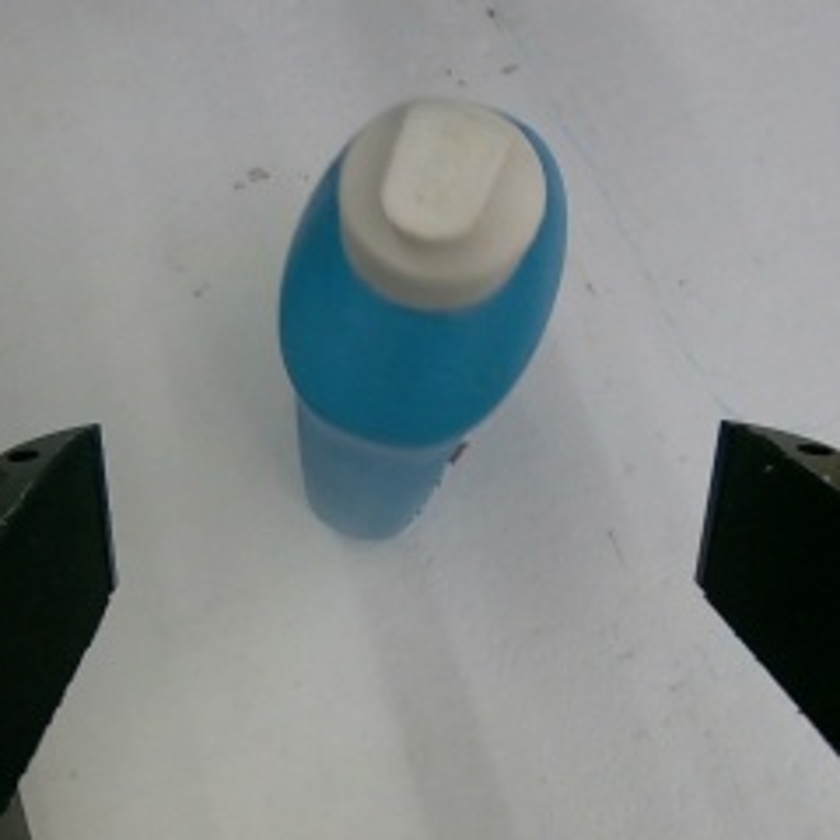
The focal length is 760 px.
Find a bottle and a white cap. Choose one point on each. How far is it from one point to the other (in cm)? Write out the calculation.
Bottle: pixel (432, 236), depth: about 10.9 cm
White cap: pixel (442, 169), depth: about 10.8 cm
Difference in the image plane: about 1.0 cm
Depth difference = 10.9 - 10.8 = 0.1 cm
Straight-line distance = sqrt(difference in the image plane^2 + depth difference^2) = sqrt(1.0^2 + 0.1^2) = 1.0 cm
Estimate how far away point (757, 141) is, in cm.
33.5
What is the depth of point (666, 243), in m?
0.32
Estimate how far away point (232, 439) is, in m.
0.30
